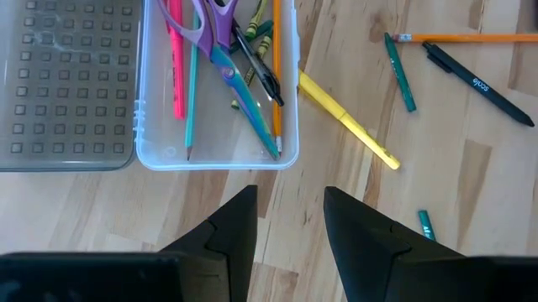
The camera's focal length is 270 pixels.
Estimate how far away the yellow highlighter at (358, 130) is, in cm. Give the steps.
Actual span: about 12.8 cm
Opposite edges: (299, 78), (399, 166)
Span in the image = sqrt((399 - 299)^2 + (166 - 78)^2) = 133 px
Distance = focal length * actual span / span in the image = 270 * 12.8 / 133 = 26.0 cm
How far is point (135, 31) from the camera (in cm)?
26.2
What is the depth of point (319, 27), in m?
0.28
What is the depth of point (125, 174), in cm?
24.6
